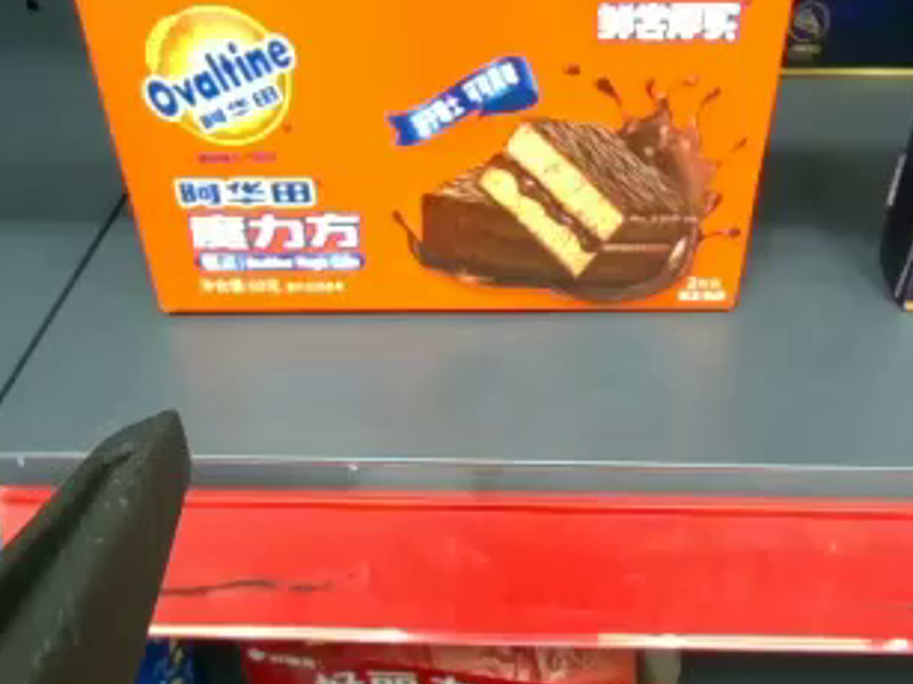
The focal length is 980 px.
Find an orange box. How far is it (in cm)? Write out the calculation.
Pixel: (438, 126)
Edge pixels: (111, 127), (765, 127)
Span in the image = 765 - 111 = 654 px
True span: about 17.0 cm
Depth = focal length * true span / span in the image = 980 * 17.0 / 654 = 25.5 cm
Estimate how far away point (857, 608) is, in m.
0.245
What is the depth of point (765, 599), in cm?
24.6
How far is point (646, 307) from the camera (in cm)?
29.2
